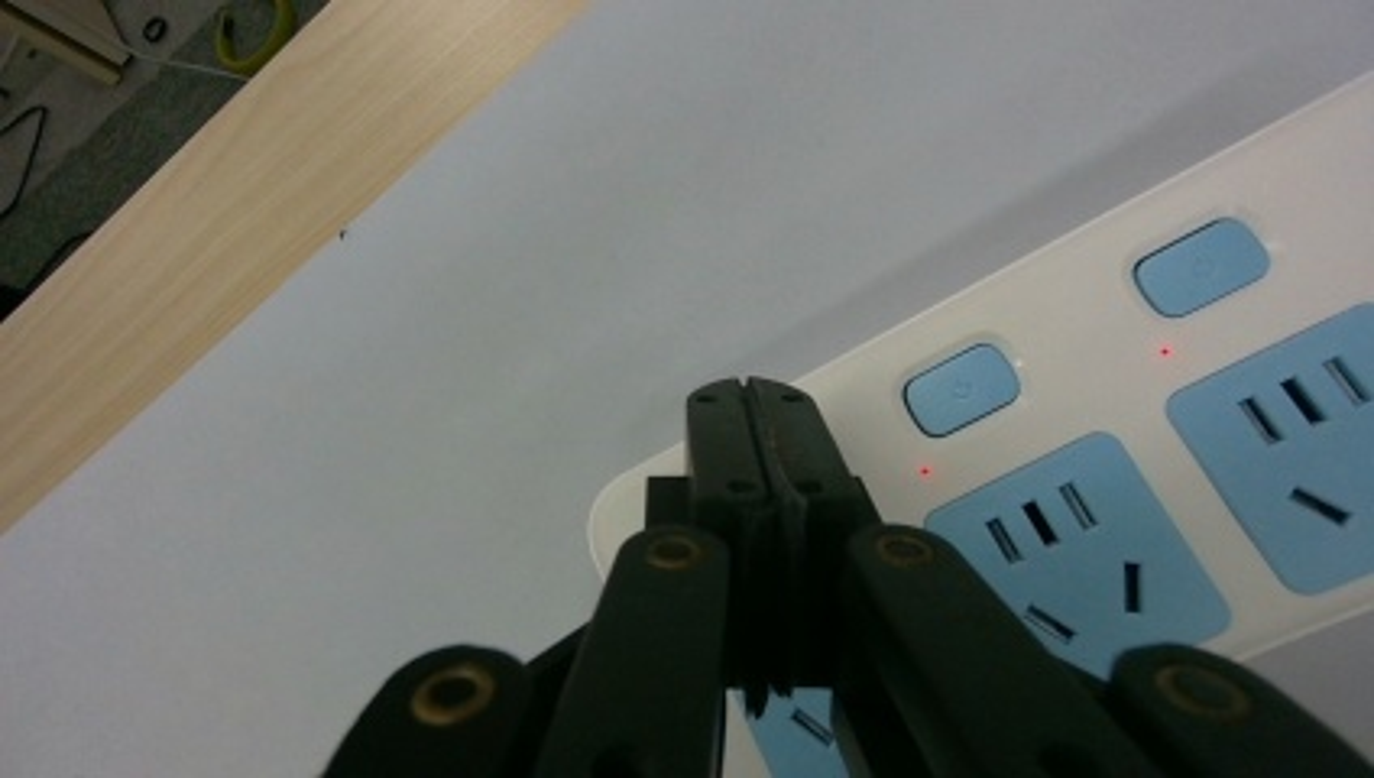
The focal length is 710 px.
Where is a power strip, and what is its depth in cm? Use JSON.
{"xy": [1109, 419], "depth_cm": 11.3}
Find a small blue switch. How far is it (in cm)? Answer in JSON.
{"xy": [1213, 260], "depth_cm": 11.3}
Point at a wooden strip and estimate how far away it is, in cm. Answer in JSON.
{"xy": [393, 66], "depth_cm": 24.0}
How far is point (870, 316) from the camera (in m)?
0.16
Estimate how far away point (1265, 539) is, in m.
0.10
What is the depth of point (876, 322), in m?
0.16
